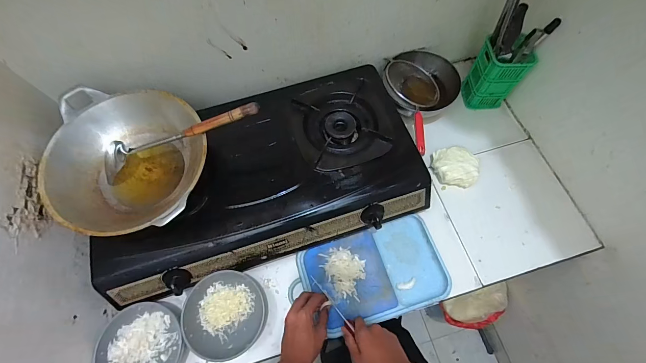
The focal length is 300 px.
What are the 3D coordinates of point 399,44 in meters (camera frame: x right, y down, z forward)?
(0.203, -0.363, 0.808)

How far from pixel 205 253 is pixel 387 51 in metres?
0.673

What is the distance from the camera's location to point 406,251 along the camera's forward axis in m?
0.696

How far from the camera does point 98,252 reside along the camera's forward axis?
59.6 centimetres

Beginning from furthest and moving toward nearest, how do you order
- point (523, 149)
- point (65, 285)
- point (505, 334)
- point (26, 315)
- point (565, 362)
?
1. point (505, 334)
2. point (565, 362)
3. point (523, 149)
4. point (65, 285)
5. point (26, 315)

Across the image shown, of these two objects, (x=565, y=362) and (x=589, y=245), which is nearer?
(x=589, y=245)

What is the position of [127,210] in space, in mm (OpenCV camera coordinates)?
(-386, 58, 602)

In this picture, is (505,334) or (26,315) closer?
(26,315)

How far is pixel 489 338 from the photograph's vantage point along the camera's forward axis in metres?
1.312

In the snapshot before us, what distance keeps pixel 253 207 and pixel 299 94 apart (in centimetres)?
28.9

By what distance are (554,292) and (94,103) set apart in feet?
4.121

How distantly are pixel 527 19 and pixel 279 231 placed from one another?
77.0cm

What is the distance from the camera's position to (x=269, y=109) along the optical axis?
28.08 inches

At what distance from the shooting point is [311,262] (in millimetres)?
674

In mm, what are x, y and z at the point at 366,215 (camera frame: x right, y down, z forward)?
(94, 73, 654)

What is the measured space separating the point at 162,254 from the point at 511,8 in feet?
2.901

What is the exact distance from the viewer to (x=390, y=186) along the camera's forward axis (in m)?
0.650

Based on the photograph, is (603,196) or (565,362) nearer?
(603,196)

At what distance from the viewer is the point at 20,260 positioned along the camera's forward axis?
0.481m

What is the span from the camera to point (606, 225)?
69.1 cm

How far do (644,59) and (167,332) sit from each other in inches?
41.52

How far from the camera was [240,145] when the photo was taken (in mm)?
684

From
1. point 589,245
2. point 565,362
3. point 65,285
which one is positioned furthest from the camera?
point 565,362
